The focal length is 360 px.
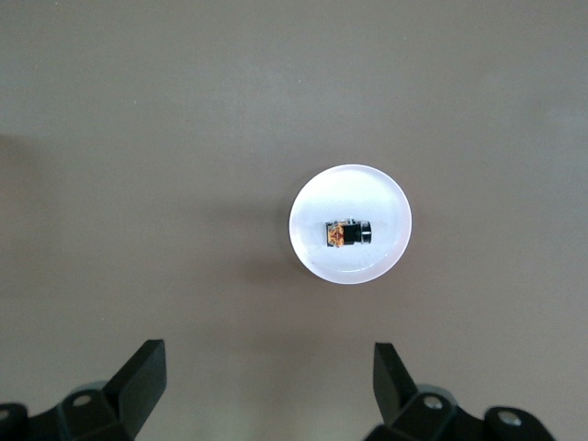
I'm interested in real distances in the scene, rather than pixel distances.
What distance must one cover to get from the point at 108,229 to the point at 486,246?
23.62 inches

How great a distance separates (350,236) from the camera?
1.736 ft

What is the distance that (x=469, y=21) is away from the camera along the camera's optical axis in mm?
503

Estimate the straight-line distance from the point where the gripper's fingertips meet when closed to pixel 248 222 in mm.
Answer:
401

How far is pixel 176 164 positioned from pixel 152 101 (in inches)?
3.81

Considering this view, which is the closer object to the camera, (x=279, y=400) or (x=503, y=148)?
(x=503, y=148)

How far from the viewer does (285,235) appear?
56.0cm

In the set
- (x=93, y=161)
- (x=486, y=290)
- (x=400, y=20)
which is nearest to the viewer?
(x=400, y=20)

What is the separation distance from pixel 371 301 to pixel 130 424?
19.79 inches

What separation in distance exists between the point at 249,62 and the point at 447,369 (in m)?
0.595

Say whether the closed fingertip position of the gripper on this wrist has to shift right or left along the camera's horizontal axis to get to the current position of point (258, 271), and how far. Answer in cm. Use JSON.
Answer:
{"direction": "left", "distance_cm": 5.0}

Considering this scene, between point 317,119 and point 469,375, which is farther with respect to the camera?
point 469,375

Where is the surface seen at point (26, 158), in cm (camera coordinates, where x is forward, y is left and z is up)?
(53.2, 40.8, 9.6)

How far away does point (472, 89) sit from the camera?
20.51 inches

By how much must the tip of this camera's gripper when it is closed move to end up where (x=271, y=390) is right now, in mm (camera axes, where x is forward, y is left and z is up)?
(450, 32, -231)

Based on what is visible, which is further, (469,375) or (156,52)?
(469,375)

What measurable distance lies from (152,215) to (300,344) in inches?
12.63

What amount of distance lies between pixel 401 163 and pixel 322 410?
44.3cm

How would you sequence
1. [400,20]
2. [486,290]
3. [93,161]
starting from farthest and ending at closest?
[486,290]
[93,161]
[400,20]

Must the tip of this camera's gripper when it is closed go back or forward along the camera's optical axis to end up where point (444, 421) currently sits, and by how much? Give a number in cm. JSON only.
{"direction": "back", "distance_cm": 6.7}

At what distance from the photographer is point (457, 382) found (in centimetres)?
61.5

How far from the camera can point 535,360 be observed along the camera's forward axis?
60.9 cm

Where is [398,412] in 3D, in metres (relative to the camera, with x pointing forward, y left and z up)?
(0.109, -0.032, -0.059)

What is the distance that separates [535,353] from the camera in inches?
23.88

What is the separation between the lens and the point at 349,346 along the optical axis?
59.9cm

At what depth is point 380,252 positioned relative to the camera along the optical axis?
1.845 feet

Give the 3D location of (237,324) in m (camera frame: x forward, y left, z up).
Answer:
(0.589, 0.097, -0.170)
